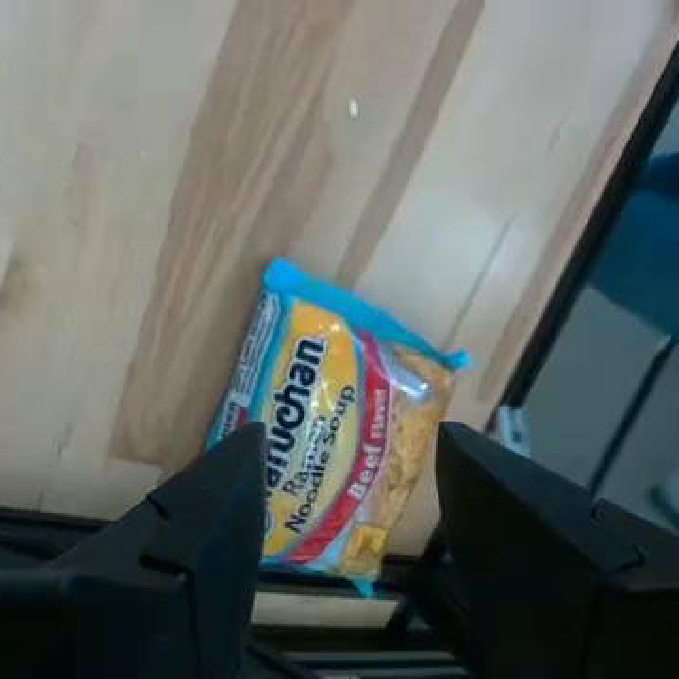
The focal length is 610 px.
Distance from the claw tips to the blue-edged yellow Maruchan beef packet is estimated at 16.0 centimetres.
